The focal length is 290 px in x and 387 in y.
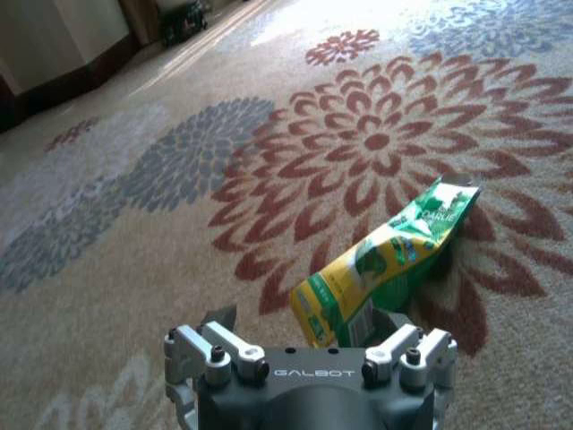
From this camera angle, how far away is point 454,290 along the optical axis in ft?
0.91

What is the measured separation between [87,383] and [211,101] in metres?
0.65

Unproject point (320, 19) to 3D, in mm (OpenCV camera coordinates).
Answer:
(118, -562, 1094)

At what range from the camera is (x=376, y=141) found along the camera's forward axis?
0.47m

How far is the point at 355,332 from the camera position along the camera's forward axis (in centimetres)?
25.2

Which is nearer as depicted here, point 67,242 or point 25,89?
point 67,242

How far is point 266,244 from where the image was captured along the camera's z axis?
0.40 meters

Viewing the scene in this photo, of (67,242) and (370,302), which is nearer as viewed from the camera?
(370,302)

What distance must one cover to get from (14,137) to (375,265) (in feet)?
5.73

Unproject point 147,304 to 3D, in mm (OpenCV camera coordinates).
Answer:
(-190, 86, 386)

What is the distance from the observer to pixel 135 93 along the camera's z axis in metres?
1.21

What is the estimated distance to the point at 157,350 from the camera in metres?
0.33

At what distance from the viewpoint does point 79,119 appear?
119.8 cm

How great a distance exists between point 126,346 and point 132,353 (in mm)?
15

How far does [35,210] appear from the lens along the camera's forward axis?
0.71 m

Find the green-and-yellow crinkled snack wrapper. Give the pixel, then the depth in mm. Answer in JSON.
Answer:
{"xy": [387, 260], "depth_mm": 263}

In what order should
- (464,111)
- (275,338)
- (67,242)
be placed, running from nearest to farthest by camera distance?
(275,338) < (464,111) < (67,242)

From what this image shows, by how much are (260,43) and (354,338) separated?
41.74 inches
